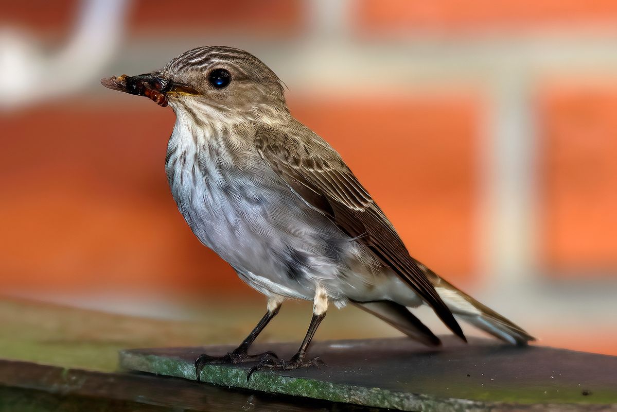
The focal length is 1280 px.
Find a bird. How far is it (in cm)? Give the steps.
Location: (289, 206)
Opposite edges: (147, 73), (437, 345)
Apparent size = √((437 - 147)² + (345 - 73)²) = 398 px
True size ≈ 11.4 cm
Depth = focal length · true size / apparent size = 1280 · 11.4 / 398 = 36.7 cm
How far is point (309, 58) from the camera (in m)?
0.47
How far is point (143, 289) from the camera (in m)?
0.49
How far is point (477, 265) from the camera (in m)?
0.47
